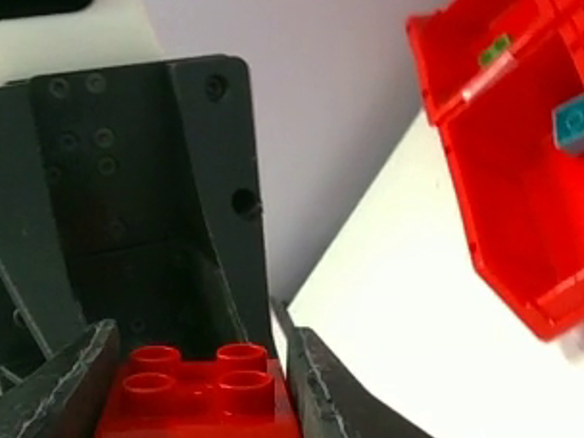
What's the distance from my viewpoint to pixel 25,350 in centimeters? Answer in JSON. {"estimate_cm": 19.9}
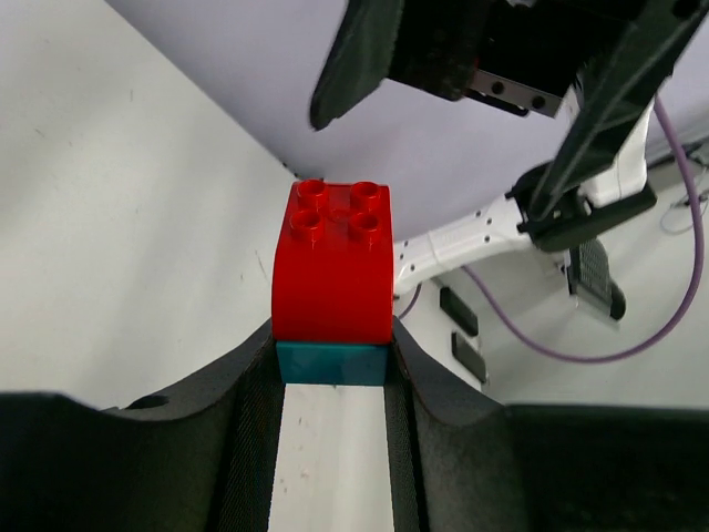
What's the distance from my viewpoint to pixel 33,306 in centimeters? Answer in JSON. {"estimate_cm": 38.8}
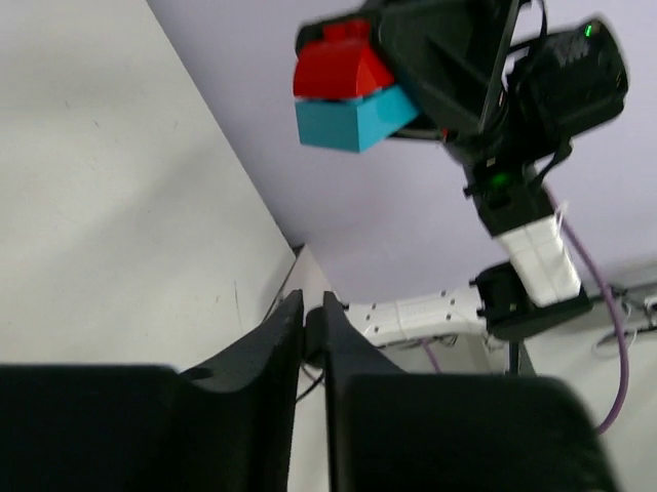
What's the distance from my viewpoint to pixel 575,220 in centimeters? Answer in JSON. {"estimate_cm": 74.7}
